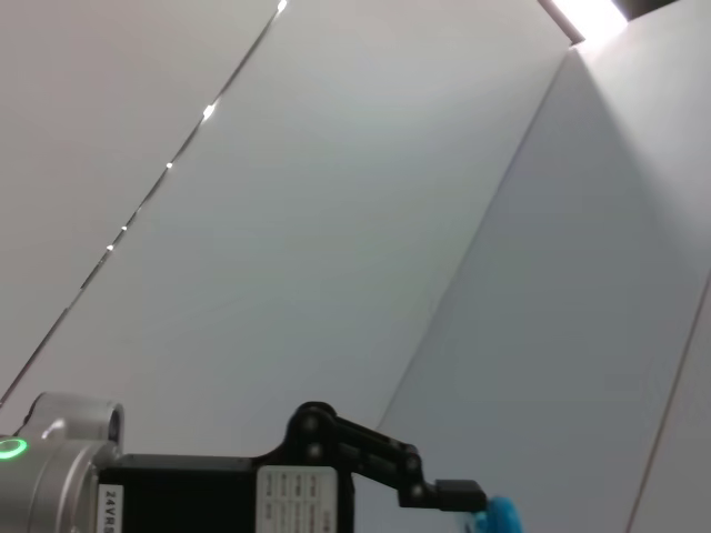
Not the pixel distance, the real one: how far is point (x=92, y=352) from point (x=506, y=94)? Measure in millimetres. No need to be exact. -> 673
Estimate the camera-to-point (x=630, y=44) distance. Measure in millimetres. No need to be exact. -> 955
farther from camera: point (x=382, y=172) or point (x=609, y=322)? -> point (x=382, y=172)
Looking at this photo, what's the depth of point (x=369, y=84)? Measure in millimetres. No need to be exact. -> 896
